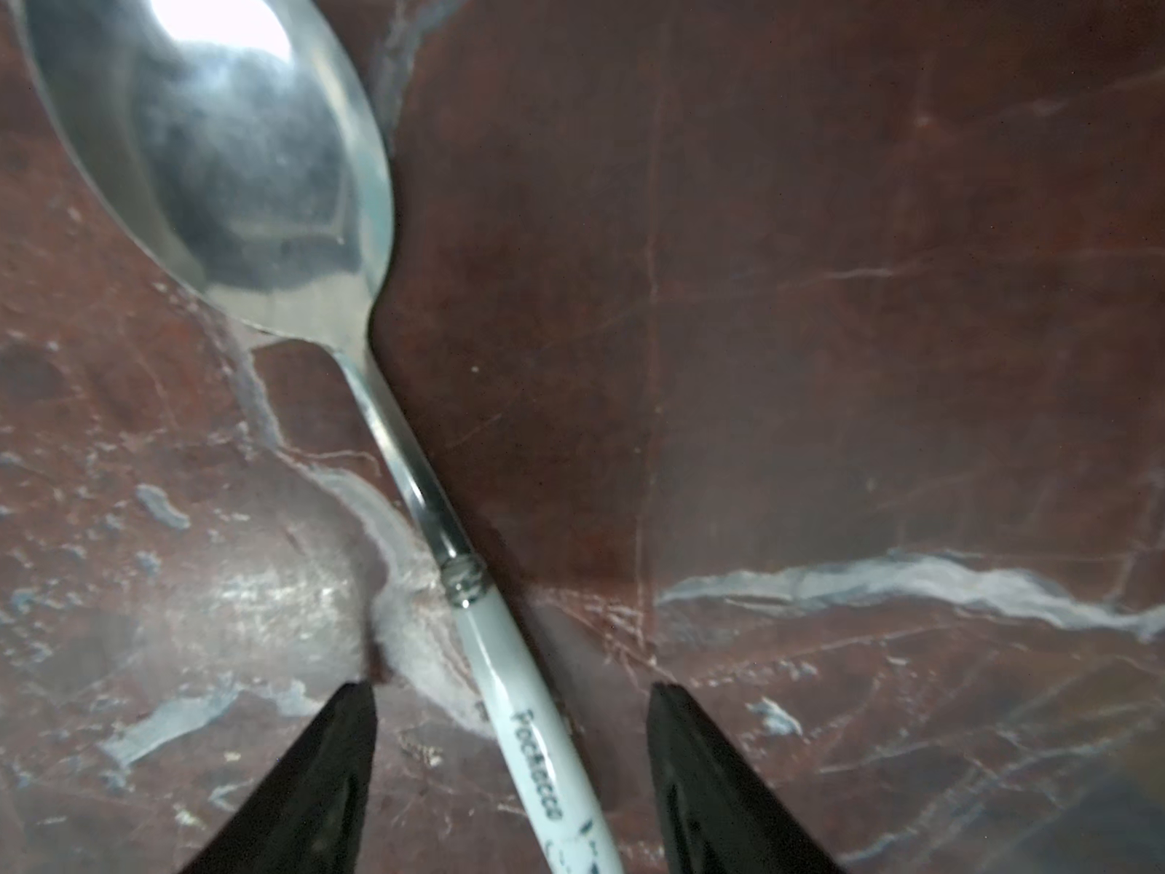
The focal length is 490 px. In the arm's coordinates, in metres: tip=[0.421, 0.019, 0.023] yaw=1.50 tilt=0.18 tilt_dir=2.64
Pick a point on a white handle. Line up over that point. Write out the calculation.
White handle: at (527, 716)
Spot straight below the gripper: (512, 710)
Error right in the image ≈ 0.003 m
Error up in the image ≈ 0.000 m
Image right, in the arm's axes = (cos(yaw), sin(yaw)) = (cos(1.50), sin(1.50)) = (0.071, 0.997)
Image up, in the arm's axes = (-sin(yaw), cos(yaw)) = (-0.997, 0.071)
Move = error right × image right + error up × image up = 0.003 × (0.071, 0.997) + 0.000 × (-0.997, 0.071) = (0.000, 0.003) m
Target = tip + move = (0.421, 0.019) + (0.000, 0.003) = (0.421, 0.022) m
Length of the move = √(0.000² + 0.003²) = 0.003 m
Already lined up (within 0.02 m)? 0.003 < 0.02, so yes
